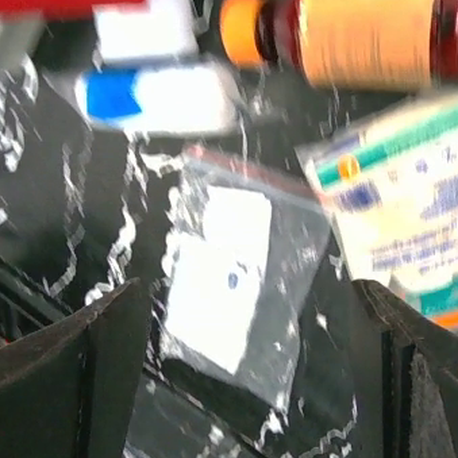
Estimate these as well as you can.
(1) Are my finger tips less than 8 cm off from the spot near [114, 95]? Return a boolean.
Solution: false
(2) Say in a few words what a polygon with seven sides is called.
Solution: A heptagon
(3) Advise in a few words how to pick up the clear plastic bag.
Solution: Pinch it gently by an edge
(4) How far is the printed packet near [445, 203] from where the fingertips are?
Solution: 10.7 cm
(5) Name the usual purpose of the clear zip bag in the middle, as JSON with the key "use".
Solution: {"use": "holding small items"}
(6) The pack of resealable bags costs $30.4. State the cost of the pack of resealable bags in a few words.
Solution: $30.4
(7) Sideways distance, fingertips to the orange cap near [242, 29]?
Solution: left: 0.4 cm
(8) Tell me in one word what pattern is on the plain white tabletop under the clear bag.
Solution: Marbled; it's black, not plain white
